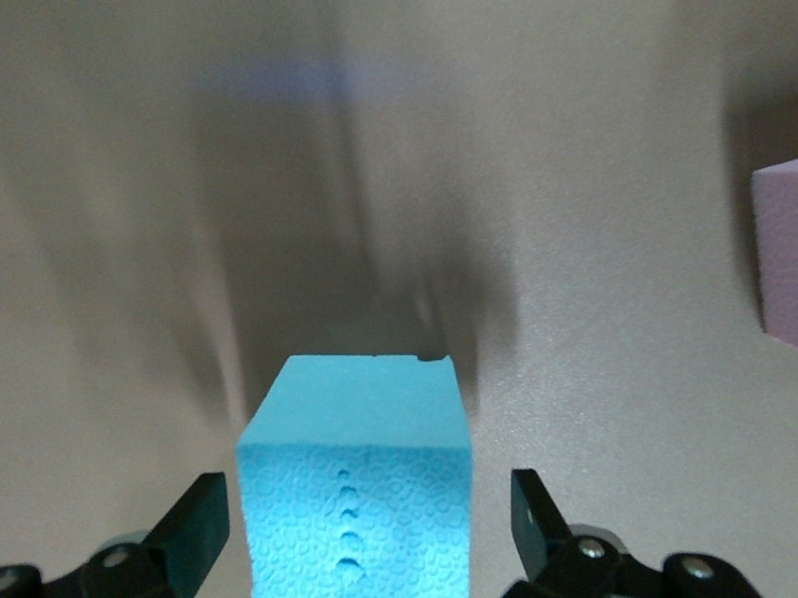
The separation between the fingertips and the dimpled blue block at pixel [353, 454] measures 5 cm.
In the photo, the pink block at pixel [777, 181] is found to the right of the gripper.
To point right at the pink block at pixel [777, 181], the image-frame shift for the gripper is up.
